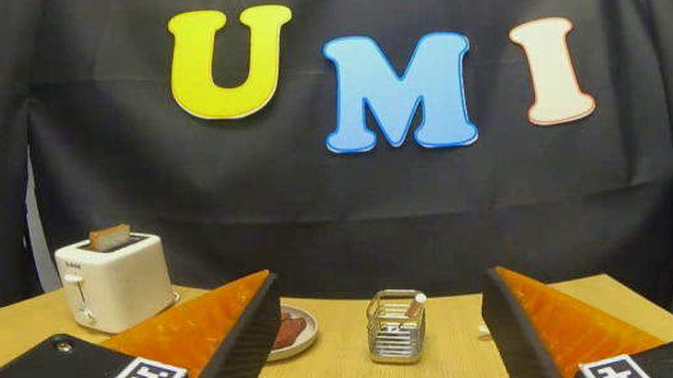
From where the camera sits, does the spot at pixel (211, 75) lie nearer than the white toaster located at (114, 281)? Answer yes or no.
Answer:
No.
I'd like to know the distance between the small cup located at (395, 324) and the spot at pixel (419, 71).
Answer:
60.0 cm.
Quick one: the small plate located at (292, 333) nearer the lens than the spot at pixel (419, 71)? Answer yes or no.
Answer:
Yes.
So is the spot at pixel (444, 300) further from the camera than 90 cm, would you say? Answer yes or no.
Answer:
No.
